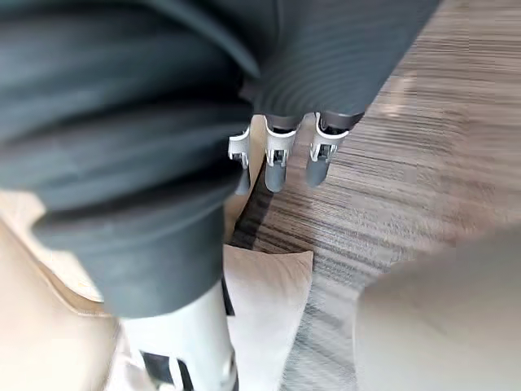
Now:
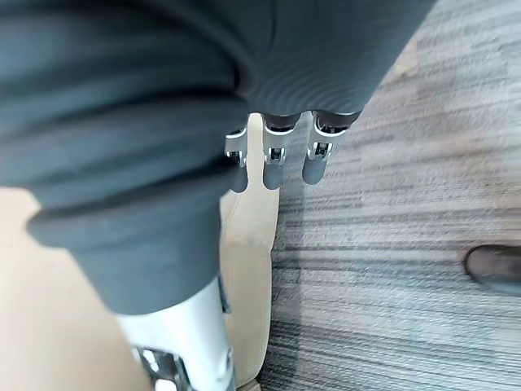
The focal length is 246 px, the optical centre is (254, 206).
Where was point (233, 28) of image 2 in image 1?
on the gripper
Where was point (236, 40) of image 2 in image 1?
on the gripper
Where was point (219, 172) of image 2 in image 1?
on the gripper
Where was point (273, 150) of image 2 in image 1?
on the gripper
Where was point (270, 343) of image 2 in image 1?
hidden
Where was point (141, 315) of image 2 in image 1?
on the gripper
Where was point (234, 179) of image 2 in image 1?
on the gripper
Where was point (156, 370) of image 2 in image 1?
on the gripper
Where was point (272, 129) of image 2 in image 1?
on the gripper
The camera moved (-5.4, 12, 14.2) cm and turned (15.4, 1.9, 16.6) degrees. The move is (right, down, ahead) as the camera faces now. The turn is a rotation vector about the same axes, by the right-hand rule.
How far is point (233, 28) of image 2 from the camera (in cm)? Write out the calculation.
Same point in image 1: it moves with the camera, so can't triangulate
Depth ≈ 4.7 cm
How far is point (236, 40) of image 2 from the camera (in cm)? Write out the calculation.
Same point in image 1: it moves with the camera, so can't triangulate
Depth ≈ 5.0 cm
